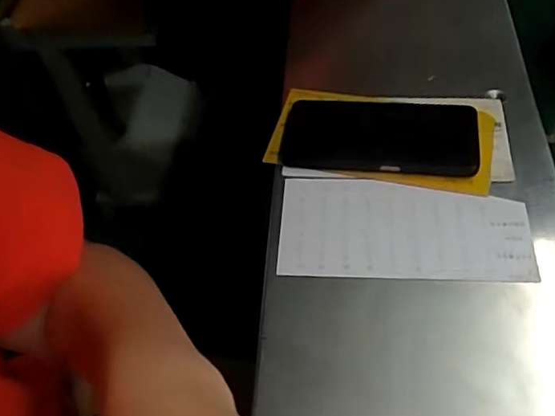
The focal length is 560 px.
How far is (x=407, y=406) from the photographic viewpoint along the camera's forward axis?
0.36 metres

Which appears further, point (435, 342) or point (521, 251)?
point (521, 251)

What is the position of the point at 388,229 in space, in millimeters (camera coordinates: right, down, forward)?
(90, 17, 452)

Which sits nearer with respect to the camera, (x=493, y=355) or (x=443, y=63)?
(x=493, y=355)

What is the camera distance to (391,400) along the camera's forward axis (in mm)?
364

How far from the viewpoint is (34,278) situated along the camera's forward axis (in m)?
0.31

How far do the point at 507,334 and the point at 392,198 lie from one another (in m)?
0.14

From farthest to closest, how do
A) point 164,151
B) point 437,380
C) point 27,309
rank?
1. point 164,151
2. point 437,380
3. point 27,309

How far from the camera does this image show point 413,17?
112.0cm

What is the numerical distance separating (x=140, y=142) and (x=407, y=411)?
118.6 centimetres

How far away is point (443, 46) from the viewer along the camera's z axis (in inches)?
47.05

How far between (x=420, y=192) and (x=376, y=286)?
0.331 feet

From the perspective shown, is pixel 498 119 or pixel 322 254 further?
pixel 498 119

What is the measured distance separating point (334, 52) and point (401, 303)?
956 millimetres

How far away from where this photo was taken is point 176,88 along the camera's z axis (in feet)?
4.78

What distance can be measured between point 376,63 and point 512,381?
1005 millimetres

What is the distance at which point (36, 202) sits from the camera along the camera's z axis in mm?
328

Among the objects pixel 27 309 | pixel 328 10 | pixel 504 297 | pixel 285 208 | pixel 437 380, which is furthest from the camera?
pixel 328 10

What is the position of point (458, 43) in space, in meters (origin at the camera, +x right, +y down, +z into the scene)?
(0.384, -0.348, 1.184)

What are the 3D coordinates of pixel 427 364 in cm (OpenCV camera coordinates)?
(10.1, 10.5, 37.6)

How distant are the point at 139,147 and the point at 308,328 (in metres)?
1.12

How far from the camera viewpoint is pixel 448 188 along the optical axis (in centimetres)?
47.1

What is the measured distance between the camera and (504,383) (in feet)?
1.19
